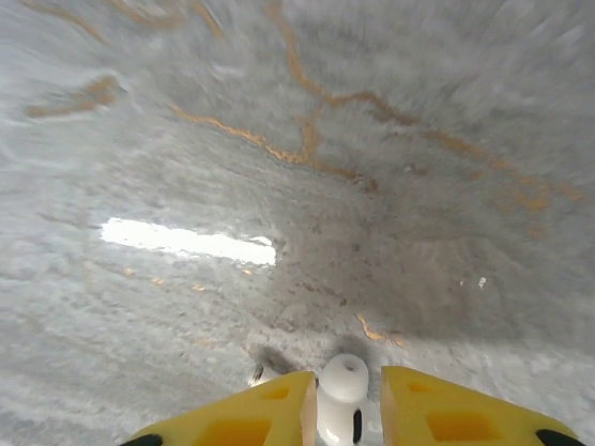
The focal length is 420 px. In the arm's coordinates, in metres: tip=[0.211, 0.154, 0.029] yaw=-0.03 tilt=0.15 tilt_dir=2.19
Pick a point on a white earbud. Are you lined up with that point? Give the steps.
White earbud: at (344, 379)
Where the gripper would land: (353, 352)
Error right in the picture ≈ -0.003 m
Error up in the picture ≈ -0.005 m
Picture right, in the arm's axes = (cos(yaw), sin(yaw)) = (cos(-0.03), sin(-0.03)) = (1.000, -0.030)
Picture up, in the arm's axes = (-sin(yaw), cos(yaw)) = (0.030, 1.000)
Move = error right * picture right + error up * picture up = -0.003 * (1.000, -0.030) + (-0.005) * (0.030, 1.000) = (-0.003, -0.005) m
Goal = tip + move = (0.211, 0.154) + (-0.003, -0.005) = (0.208, 0.149) m
Distance to move = sqrt((-0.003)^2 + (-0.005)^2) = 0.006 m
Lined up (within 0.02 m)? 0.006 < 0.02, so yes
